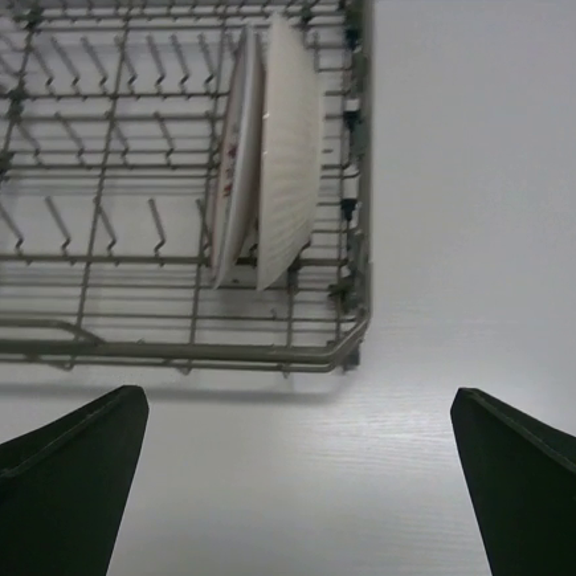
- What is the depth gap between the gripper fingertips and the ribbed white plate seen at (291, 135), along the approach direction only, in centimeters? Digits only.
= 21.4
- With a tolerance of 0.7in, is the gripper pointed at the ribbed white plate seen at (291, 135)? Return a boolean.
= false
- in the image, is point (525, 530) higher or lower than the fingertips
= lower
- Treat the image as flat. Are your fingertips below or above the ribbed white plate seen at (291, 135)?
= below
